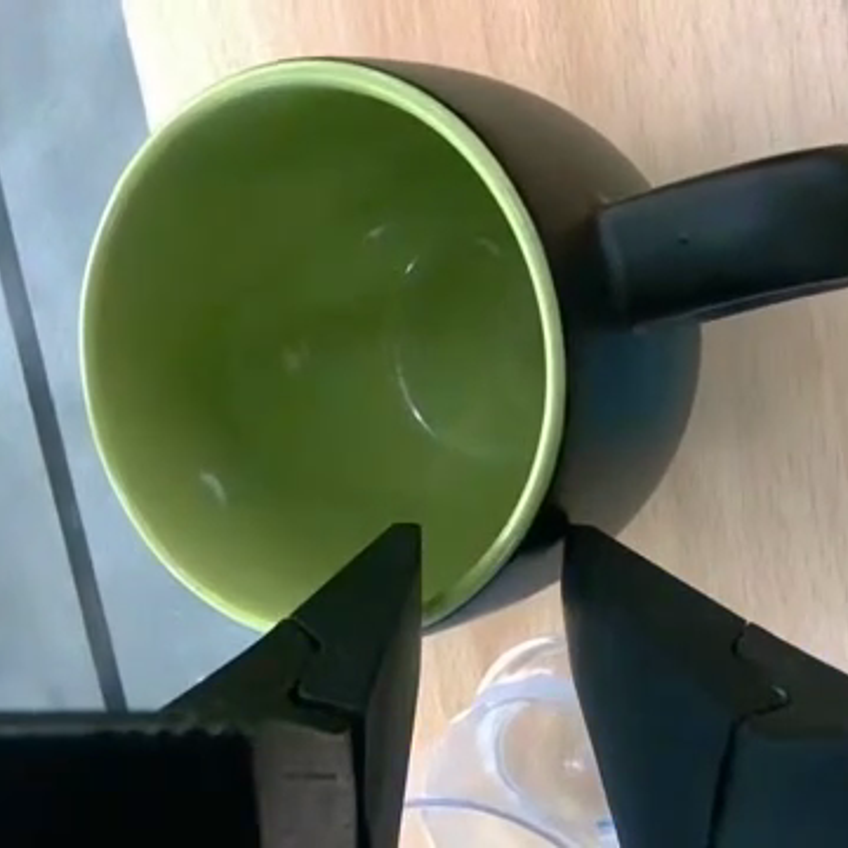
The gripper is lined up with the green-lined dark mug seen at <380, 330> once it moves 22 mm left and 20 mm up.
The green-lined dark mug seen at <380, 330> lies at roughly 162 mm from the camera.
